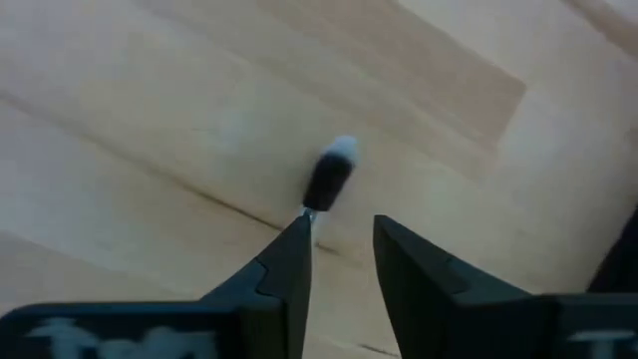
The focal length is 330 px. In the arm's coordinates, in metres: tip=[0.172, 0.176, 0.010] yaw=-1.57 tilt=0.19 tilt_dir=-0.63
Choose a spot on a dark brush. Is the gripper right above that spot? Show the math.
Dark brush: at (329, 179)
Where the gripper would land: (337, 211)
Offset right in the image ~ -0.004 m
Offset up in the image ~ 0.014 m
Image right, in the arm's axes = (cos(yaw), sin(yaw)) = (cos(-1.57), sin(-1.57)) = (0.001, -1.000)
Image up, in the arm's axes = (-sin(yaw), cos(yaw)) = (1.000, 0.001)
Move = offset right * image right + offset up * image up = -0.004 * (0.001, -1.000) + 0.014 * (1.000, 0.001) = (0.014, 0.004) m
New position = tip + move = (0.172, 0.176) + (0.014, 0.004) = (0.186, 0.180) m
Length of the move = sqrt(0.014**2 + 0.004**2) = 0.015 m
Lined up (within 0.02 m)? 0.015 < 0.02, so yes
